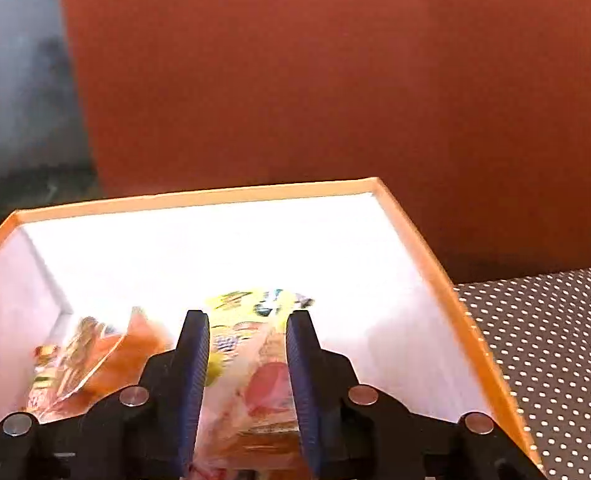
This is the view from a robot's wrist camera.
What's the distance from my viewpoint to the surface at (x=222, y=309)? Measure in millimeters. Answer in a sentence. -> In this image, the depth of the surface at (x=222, y=309) is roughly 284 millimeters.
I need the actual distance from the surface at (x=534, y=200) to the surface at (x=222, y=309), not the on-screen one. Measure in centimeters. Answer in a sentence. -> The estimated distance from the surface at (x=222, y=309) to the surface at (x=534, y=200) is 28.0 centimeters.
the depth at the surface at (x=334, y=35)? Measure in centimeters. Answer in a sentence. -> The camera is separated from the surface at (x=334, y=35) by 21.4 centimeters.
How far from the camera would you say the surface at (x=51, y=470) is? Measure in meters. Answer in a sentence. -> Looking through the camera, the surface at (x=51, y=470) is about 0.057 meters away.
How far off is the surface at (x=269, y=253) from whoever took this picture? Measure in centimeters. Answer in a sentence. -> The depth of the surface at (x=269, y=253) is 28.8 centimeters.
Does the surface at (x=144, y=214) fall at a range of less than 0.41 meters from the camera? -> Yes.
